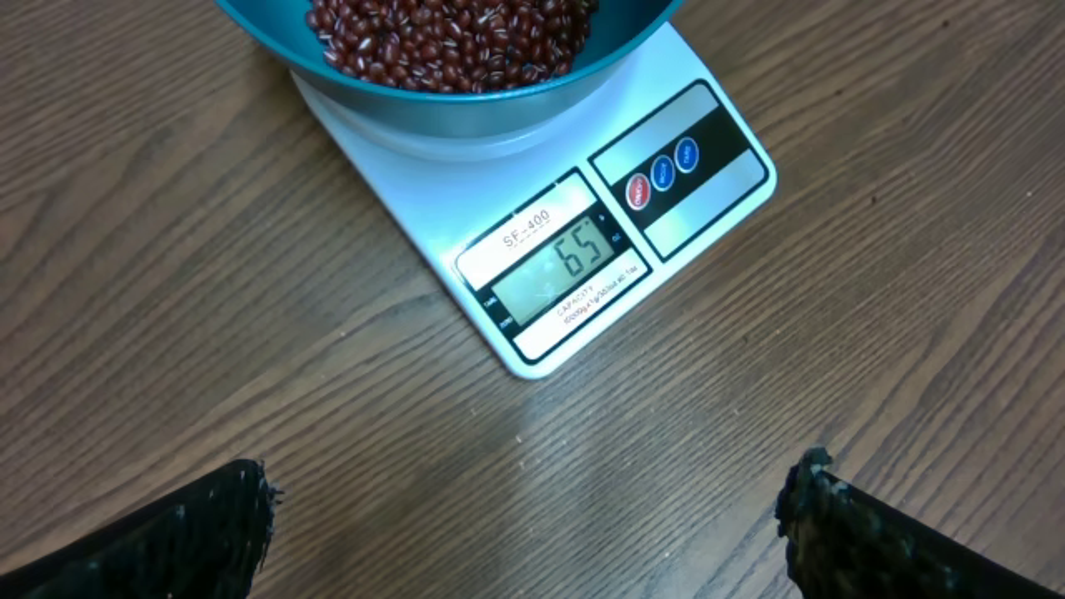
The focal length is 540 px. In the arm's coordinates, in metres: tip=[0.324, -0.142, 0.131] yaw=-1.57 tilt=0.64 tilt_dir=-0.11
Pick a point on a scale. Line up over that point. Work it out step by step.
Scale: at (573, 170)
Where the gripper would land: (505, 436)
Error right in the picture ≈ 0.025 m
Error up in the picture ≈ 0.111 m
Picture right, in the arm's axes = (cos(yaw), sin(yaw)) = (cos(-1.57), sin(-1.57)) = (0.001, -1.000)
Picture up, in the arm's axes = (-sin(yaw), cos(yaw)) = (1.000, 0.001)
Move = error right * picture right + error up * picture up = 0.025 * (0.001, -1.000) + 0.111 * (1.000, 0.001) = (0.111, -0.025) m
New position = tip + move = (0.324, -0.142) + (0.111, -0.025) = (0.435, -0.167) m
Length of the move = sqrt(0.111^2 + (-0.025)^2) = 0.114 m
Lined up before the move (within 0.02 m)? 0.114 >= 0.02, so no
